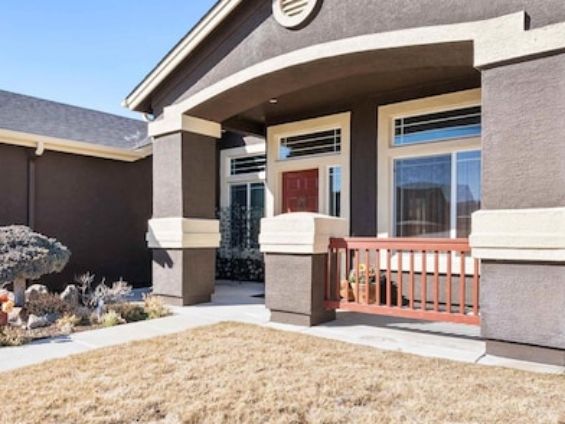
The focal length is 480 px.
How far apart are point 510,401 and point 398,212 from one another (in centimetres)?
502

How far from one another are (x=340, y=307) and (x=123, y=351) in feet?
9.86

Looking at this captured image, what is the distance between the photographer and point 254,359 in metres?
4.97

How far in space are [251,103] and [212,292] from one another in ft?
11.5

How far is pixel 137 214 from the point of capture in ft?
37.3

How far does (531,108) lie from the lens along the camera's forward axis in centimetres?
518

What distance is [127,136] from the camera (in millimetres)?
12259

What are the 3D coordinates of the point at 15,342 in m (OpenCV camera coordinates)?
(-3.27, 1.60, 5.48)

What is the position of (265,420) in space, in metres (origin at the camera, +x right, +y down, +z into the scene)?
(-0.13, 1.53, 3.48)

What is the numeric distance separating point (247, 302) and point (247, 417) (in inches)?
210

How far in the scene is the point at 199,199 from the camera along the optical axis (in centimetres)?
847

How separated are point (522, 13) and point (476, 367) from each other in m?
3.66

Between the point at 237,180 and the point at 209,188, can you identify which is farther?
the point at 237,180

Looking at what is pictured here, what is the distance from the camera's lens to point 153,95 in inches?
338

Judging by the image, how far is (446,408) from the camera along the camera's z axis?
3.82 m

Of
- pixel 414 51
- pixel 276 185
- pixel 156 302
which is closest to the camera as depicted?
pixel 414 51

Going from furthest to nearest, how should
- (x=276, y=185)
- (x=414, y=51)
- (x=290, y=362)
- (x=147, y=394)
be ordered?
(x=276, y=185) → (x=414, y=51) → (x=290, y=362) → (x=147, y=394)

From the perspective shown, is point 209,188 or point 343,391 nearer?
point 343,391

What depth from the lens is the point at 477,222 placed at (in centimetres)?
539

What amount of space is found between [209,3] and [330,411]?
6392mm

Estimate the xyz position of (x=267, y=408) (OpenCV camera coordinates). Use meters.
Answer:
(-0.13, 1.53, 3.69)

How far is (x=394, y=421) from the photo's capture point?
354 cm

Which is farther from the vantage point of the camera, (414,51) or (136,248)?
(136,248)
